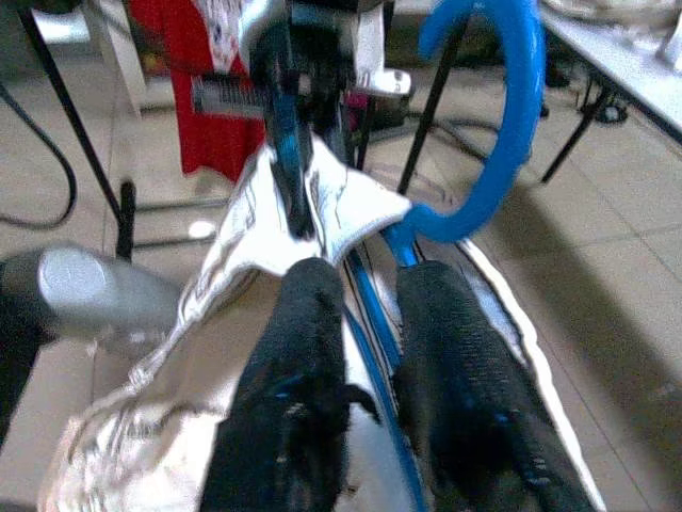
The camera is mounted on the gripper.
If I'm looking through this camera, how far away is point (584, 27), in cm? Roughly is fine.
approx. 68 cm

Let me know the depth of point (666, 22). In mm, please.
approx. 639 mm

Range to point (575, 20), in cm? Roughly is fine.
approx. 69 cm

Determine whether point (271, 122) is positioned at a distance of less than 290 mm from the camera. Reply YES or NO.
YES

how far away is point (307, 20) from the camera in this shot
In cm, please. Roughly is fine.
approx. 20 cm

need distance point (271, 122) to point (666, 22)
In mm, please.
approx. 729 mm

